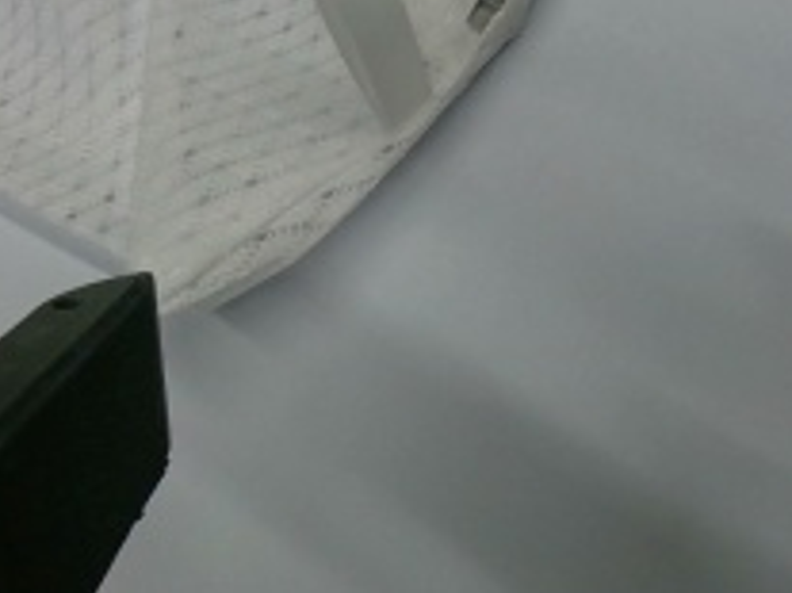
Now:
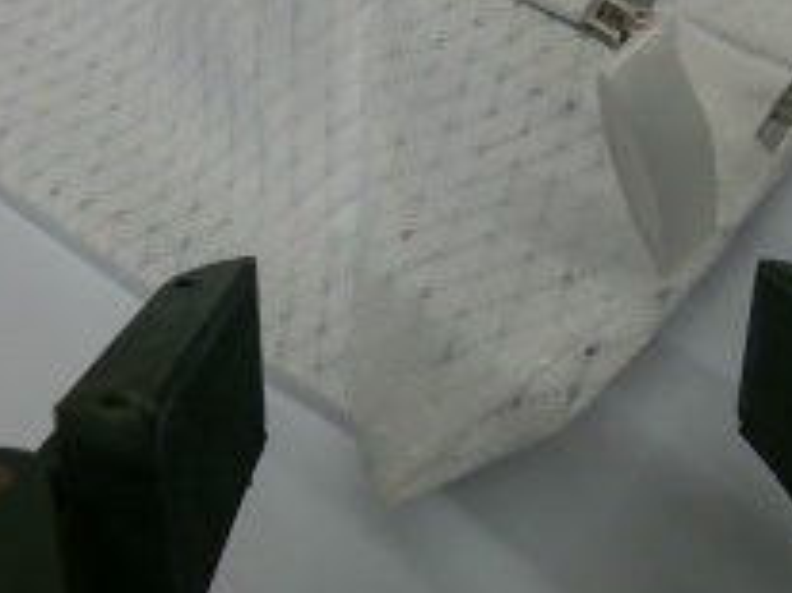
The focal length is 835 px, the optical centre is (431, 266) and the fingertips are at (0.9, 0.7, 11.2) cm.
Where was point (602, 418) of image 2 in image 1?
[346, 273]
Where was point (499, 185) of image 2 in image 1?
[260, 69]
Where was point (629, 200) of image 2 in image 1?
[351, 70]
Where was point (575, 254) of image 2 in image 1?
[320, 120]
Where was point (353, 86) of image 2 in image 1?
out of view
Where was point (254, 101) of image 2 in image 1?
[55, 8]
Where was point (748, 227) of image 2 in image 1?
[465, 97]
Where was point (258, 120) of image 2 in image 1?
[59, 24]
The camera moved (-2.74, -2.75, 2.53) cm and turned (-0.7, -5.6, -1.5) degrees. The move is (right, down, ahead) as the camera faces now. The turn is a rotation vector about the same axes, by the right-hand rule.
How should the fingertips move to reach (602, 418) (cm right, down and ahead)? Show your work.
Match in image 1: (346, 273)
Lens distortion: small
Without the rotation = (346, 273) rotated by (0.7, 5.6, 1.5) degrees = (428, 262)
Shift in x = 428 - 602 = -174 px
Pixels from centre = 428 - 431 = -3 px
Depth = (focal length * move right - pixels from centre * move ahead) / shift = (835 * (-2.74) - (-3) * 2.53) / (-174) = (-2287.9 - (-7.59)) / (-174) = -2280.31 / (-174) = 13.1 cm
Right of the camera = (x - centre x) * depth / focal length = (602 - 431) * 13.1 / 835 = 2.7 cm
Down from the camera = (y - centre y) * depth / focal length = (418 - 266) * 13.1 / 835 = 2.4 cm
Offset = (right, down, depth) - fingertips = (2.7, 2.4, 13.1) - (0.9, 0.7, 11.2) = (1.8, 1.7, 1.9) cm
Between the fingers? no
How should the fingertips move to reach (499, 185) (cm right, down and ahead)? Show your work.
Match in image 1: (260, 69)
Lens distortion: small
Without the rotation = (260, 69) rotated by (0.7, 5.6, 1.5) degrees = (348, 58)
Shift in x = 348 - 499 = -151 px
Pixels from centre = 348 - 431 = -83 px
Depth = (focal length * move right - pixels from centre * move ahead) / shift = (835 * (-2.74) - (-83) * 2.53) / (-151) = (-2287.9 - (-209.99)) / (-151) = -2077.91 / (-151) = 13.8 cm
Right of the camera = (x - centre x) * depth / focal length = (499 - 431) * 13.8 / 835 = 1.1 cm
Down from the camera = (y - centre y) * depth / focal length = (185 - 266) * 13.8 / 835 = -1.3 cm
Offset = (right, down, depth) - fingertips = (1.1, -1.3, 13.8) - (0.9, 0.7, 11.2) = (0.2, -2.0, 2.6) cm
Between the fingers? no
